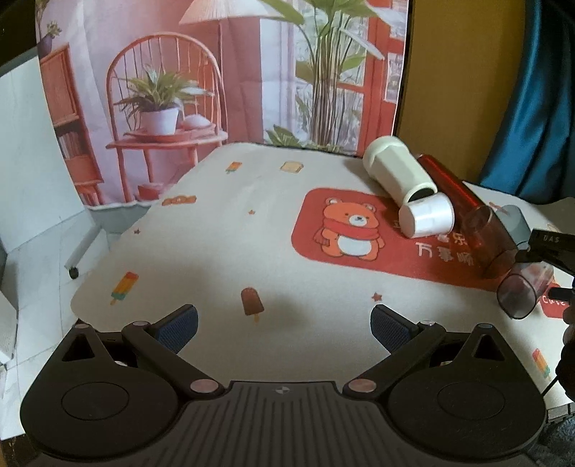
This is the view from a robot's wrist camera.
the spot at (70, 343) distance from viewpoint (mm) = 66
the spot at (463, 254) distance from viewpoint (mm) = 324
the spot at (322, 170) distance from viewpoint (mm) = 483
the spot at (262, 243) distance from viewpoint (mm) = 337
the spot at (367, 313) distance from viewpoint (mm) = 262
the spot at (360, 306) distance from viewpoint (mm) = 268
